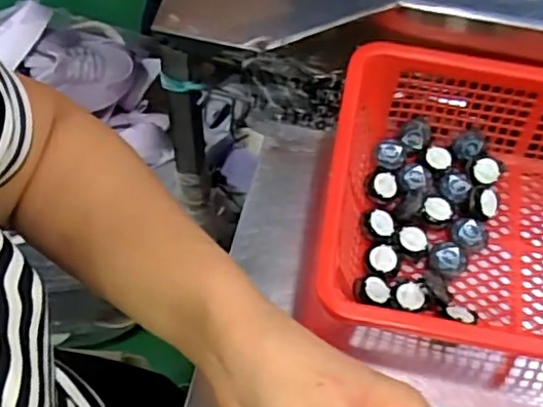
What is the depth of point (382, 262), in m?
0.466
